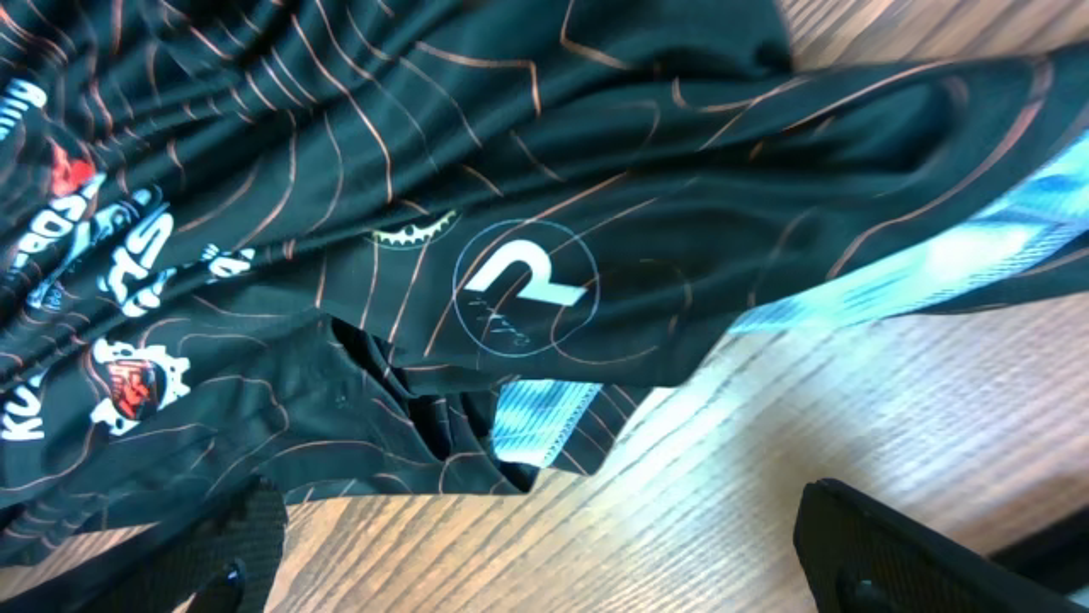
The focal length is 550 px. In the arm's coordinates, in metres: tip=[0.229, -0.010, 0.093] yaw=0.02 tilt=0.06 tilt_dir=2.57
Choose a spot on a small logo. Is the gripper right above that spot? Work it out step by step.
Small logo: pixel (528, 298)
Going straight down, the gripper lands at: (554, 314)
Gap right in the picture ≈ -0.008 m
Gap up in the picture ≈ 0.004 m
Picture right, in the arm's axes = (cos(yaw), sin(yaw)) = (cos(0.02), sin(0.02)) = (1.000, 0.020)
Picture up, in the arm's axes = (-sin(yaw), cos(yaw)) = (-0.020, 1.000)
Move = gap right × picture right + gap up × picture up = -0.008 × (1.000, 0.020) + 0.004 × (-0.020, 1.000) = (-0.008, 0.004) m
Target = tip + move = (0.229, -0.010) + (-0.008, 0.004) = (0.221, -0.006) m
Distance to move = √((-0.008)² + 0.004²) = 0.009 m
Lined up (within 0.02 m)? 0.009 < 0.02, so yes
